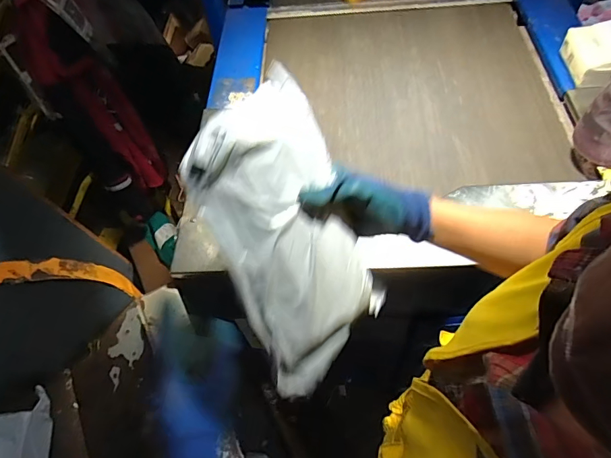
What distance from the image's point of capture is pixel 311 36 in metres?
1.06

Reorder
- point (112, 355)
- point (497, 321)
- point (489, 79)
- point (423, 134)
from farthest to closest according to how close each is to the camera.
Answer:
point (489, 79) > point (423, 134) > point (112, 355) > point (497, 321)

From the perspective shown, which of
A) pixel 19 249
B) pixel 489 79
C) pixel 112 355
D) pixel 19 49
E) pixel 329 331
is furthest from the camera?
pixel 19 249

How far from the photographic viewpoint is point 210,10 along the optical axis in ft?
3.77

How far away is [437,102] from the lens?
884 millimetres

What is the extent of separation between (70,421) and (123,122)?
911 millimetres

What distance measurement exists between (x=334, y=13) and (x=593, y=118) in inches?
26.89

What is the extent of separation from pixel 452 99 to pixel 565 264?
74.0cm

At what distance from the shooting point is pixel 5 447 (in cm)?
59.4

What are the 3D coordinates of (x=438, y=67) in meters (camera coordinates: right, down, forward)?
(0.304, -0.369, 0.965)

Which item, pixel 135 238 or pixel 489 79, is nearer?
pixel 489 79

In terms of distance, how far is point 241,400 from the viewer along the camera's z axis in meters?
1.33

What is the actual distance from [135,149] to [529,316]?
51.80 inches

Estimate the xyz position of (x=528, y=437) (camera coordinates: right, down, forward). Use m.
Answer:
(0.114, 0.107, 0.216)

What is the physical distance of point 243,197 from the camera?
18.14 inches

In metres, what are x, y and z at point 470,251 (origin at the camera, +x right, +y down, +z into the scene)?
(0.194, 0.027, 0.498)

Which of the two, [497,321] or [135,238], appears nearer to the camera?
[497,321]

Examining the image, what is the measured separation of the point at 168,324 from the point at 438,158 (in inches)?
22.71

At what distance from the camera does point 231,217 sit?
0.46 m

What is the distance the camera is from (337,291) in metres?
0.50

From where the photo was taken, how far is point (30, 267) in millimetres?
560

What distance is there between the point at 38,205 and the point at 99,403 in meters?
0.83

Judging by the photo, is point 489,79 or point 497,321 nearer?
point 497,321
